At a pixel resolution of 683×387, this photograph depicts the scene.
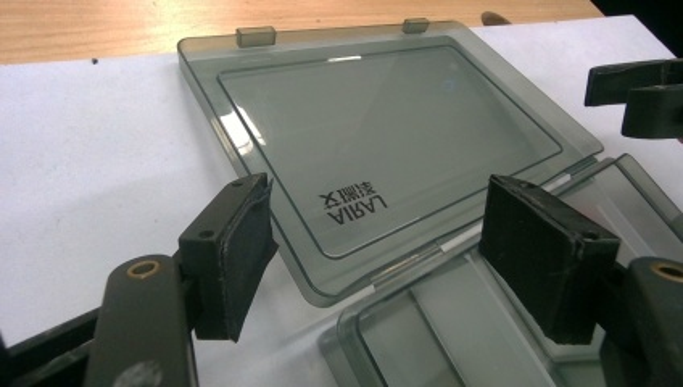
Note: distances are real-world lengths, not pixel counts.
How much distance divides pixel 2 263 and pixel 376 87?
181 mm

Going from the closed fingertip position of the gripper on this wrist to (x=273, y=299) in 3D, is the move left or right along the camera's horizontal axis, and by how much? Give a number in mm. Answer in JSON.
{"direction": "left", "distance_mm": 36}

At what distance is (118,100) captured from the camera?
0.481 feet

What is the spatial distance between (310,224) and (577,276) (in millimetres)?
96

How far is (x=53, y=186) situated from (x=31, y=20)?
0.111 metres

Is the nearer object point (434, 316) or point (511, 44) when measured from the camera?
point (434, 316)

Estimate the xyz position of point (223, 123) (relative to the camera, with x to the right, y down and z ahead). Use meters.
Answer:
(-0.054, -0.032, 0.158)

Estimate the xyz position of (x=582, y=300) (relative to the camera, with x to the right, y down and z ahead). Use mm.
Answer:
(48, 21, 69)

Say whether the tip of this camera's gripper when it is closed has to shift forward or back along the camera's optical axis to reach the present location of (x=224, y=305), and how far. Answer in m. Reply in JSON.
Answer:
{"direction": "back", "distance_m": 0.043}

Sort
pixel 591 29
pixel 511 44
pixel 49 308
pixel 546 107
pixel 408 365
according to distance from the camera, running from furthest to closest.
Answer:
pixel 591 29 > pixel 511 44 > pixel 546 107 > pixel 408 365 > pixel 49 308

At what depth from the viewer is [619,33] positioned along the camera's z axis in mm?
399

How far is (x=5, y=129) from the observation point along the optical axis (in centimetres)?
12.6

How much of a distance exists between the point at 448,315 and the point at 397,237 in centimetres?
3.9

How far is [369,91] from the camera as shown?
8.02 inches

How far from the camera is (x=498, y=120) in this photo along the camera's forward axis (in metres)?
0.232

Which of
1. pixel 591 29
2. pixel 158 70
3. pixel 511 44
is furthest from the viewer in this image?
pixel 591 29

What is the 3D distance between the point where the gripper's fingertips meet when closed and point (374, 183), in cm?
6.1

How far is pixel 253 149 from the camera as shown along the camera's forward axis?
157mm

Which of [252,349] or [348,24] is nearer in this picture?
[252,349]

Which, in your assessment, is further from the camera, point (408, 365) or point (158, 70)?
point (158, 70)

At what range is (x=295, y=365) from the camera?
0.124m

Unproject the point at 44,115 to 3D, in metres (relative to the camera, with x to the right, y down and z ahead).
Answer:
(-0.114, -0.030, 0.133)

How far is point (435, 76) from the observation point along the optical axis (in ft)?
0.765

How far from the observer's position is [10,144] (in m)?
0.124

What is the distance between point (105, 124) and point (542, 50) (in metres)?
0.337

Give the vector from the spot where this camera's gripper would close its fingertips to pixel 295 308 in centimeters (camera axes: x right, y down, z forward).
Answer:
(-2.7, 4.2, 2.2)
